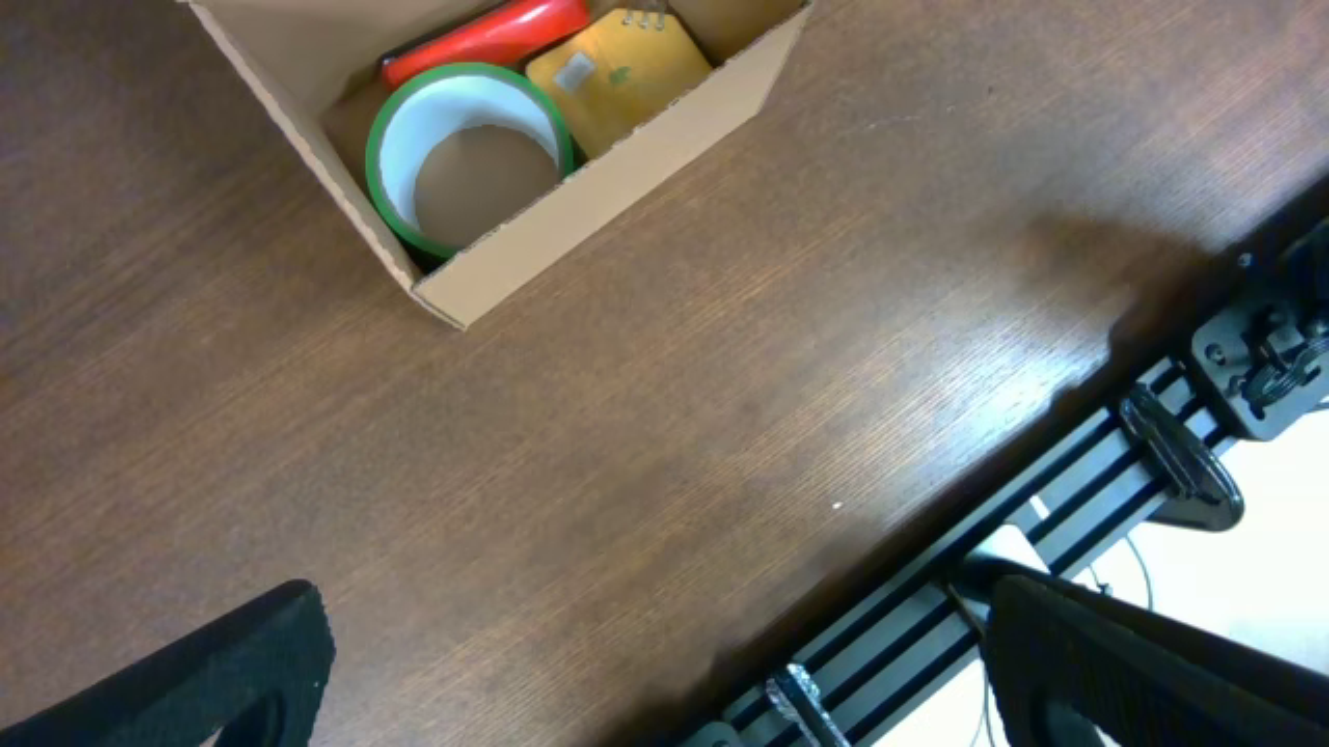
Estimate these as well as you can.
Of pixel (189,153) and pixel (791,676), pixel (791,676) is higher.
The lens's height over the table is 345 mm.
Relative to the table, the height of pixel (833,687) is 20 mm.
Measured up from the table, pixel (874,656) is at 19 mm.
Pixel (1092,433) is 18 mm above the table.
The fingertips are 249 mm off the table.
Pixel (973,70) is 0 mm above the table.
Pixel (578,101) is 16 mm above the table.
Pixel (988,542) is 25 mm above the table.
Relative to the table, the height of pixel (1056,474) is 18 mm.
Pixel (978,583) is 32 mm above the table.
